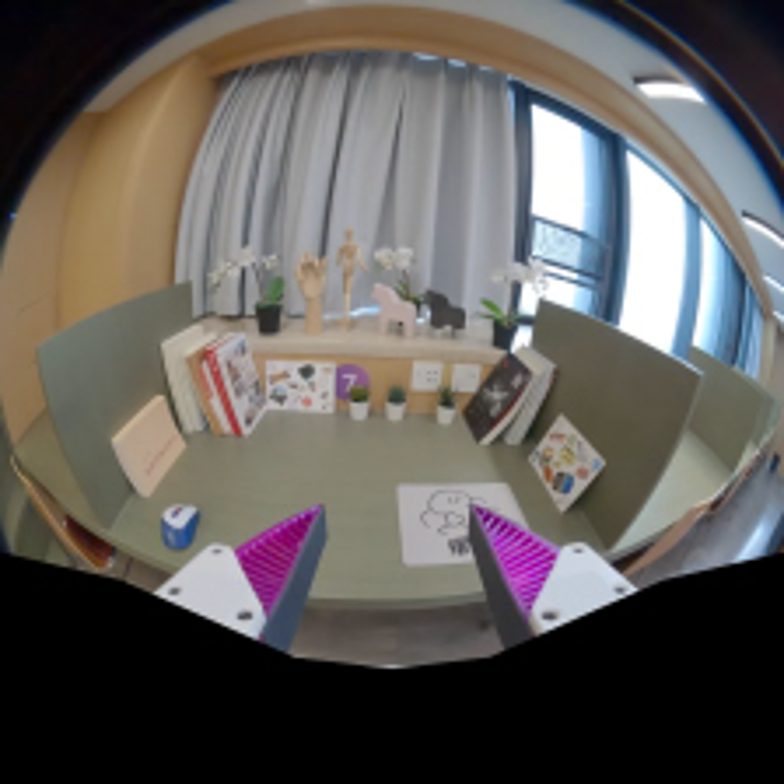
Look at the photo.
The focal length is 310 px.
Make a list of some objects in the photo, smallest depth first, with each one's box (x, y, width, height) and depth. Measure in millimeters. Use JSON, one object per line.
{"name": "book", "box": [112, 396, 74, 101], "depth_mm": 519}
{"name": "white paper drawing", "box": [399, 483, 129, 84], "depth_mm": 554}
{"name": "book", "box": [528, 413, 78, 98], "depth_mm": 614}
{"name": "book", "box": [161, 326, 45, 108], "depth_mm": 628}
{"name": "book", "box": [186, 332, 38, 102], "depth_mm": 643}
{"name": "book", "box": [206, 332, 60, 102], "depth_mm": 704}
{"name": "book", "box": [504, 346, 52, 98], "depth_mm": 707}
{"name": "wooden hand model", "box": [294, 252, 32, 84], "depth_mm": 799}
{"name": "book", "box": [462, 354, 70, 90], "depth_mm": 801}
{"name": "small potted plant", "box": [256, 276, 28, 56], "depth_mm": 833}
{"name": "small potted plant", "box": [350, 385, 18, 35], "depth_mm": 860}
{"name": "small potted plant", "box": [385, 385, 21, 35], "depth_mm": 862}
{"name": "book", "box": [266, 360, 70, 53], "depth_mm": 866}
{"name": "small potted plant", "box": [438, 385, 17, 39], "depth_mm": 882}
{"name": "white potted orchid", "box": [480, 259, 66, 91], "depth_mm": 885}
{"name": "pink horse figurine", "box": [371, 284, 45, 52], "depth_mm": 891}
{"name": "wooden mannequin", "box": [336, 228, 32, 98], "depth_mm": 899}
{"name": "white potted orchid", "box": [374, 248, 46, 64], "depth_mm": 903}
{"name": "black horse figurine", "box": [424, 290, 42, 42], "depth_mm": 907}

